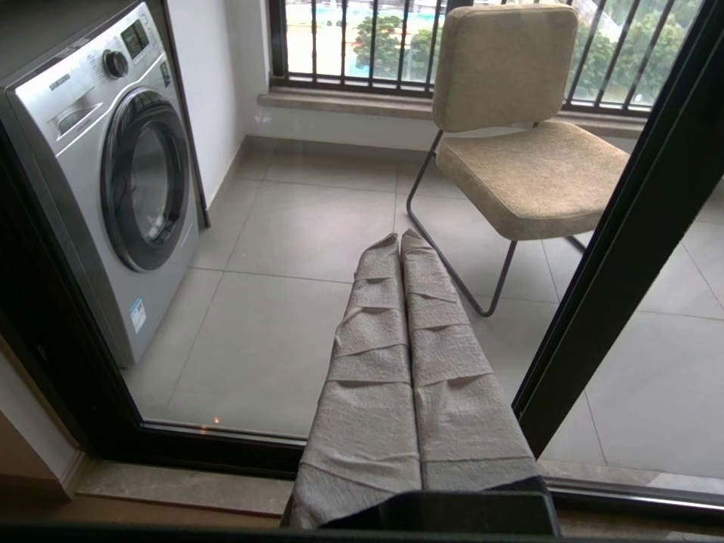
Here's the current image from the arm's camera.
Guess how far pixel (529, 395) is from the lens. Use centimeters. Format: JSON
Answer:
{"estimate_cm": 85.3}
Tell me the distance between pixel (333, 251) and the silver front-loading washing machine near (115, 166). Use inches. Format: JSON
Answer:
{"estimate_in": 32.7}
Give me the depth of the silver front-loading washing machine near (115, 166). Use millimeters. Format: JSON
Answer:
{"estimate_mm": 1087}
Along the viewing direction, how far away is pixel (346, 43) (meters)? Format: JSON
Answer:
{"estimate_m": 2.013}
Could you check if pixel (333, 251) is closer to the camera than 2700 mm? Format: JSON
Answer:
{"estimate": true}
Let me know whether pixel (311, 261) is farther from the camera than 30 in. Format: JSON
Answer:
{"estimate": true}
